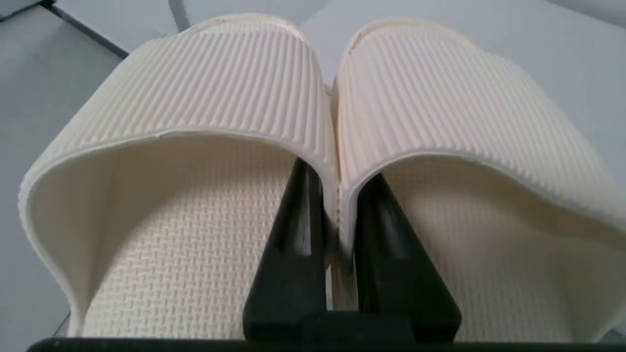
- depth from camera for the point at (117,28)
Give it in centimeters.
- Around 85.4 centimeters.
